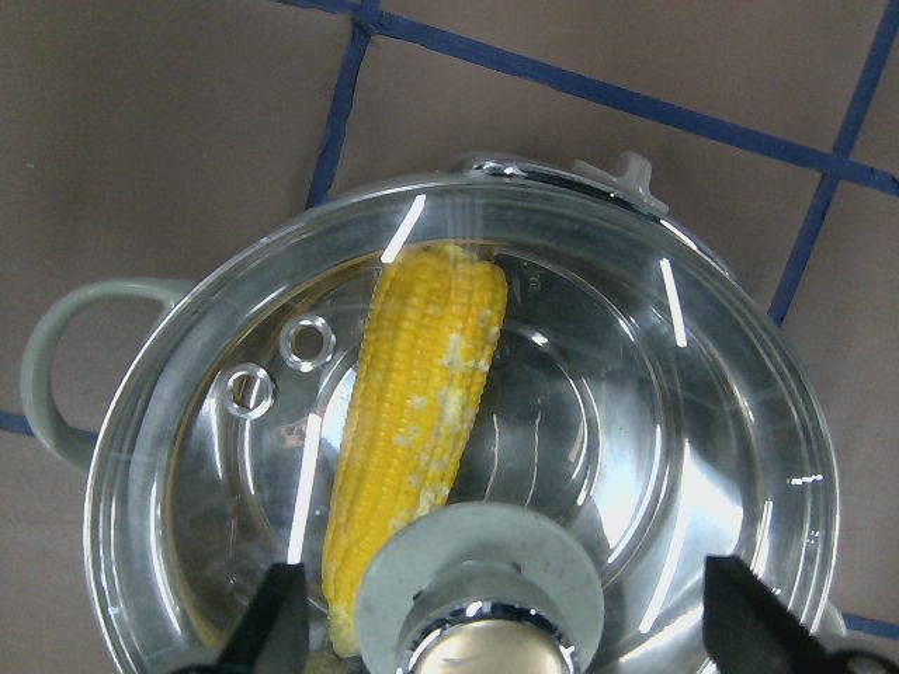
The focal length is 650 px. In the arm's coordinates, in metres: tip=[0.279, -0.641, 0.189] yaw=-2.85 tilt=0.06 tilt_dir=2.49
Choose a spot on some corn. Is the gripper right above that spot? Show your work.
Corn: at (438, 305)
Spot straight below the gripper: (501, 576)
Gap right in the image ≈ -0.013 m
Gap up in the image ≈ 0.059 m
Image right, in the arm's axes = (cos(yaw), sin(yaw)) = (cos(-2.85), sin(-2.85)) = (-0.958, -0.287)
Image up, in the arm's axes = (-sin(yaw), cos(yaw)) = (0.287, -0.958)
Move = gap right × image right + gap up × image up = -0.013 × (-0.958, -0.287) + 0.059 × (0.287, -0.958) = (0.029, -0.053) m
Target = tip + move = (0.279, -0.641) + (0.029, -0.053) = (0.308, -0.694) m
Length of the move = √(0.029² + (-0.053)²) = 0.060 m
Lined up (within 0.02 m)? 0.060 ≥ 0.02, so no
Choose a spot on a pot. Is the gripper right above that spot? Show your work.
Pot: at (651, 420)
Spot straight below the gripper: (501, 576)
Gap right in the image ≈ 0.080 m
Gap up in the image ≈ 0.002 m
Image right, in the arm's axes = (cos(yaw), sin(yaw)) = (cos(-2.85), sin(-2.85)) = (-0.958, -0.287)
Image up, in the arm's axes = (-sin(yaw), cos(yaw)) = (0.287, -0.958)
Move = gap right × image right + gap up × image up = 0.080 × (-0.958, -0.287) + 0.002 × (0.287, -0.958) = (-0.076, -0.025) m
Target = tip + move = (0.279, -0.641) + (-0.076, -0.025) = (0.203, -0.666) m
Length of the move = √((-0.076)² + (-0.025)²) = 0.080 m
Lined up (within 0.02 m)? 0.080 ≥ 0.02, so no
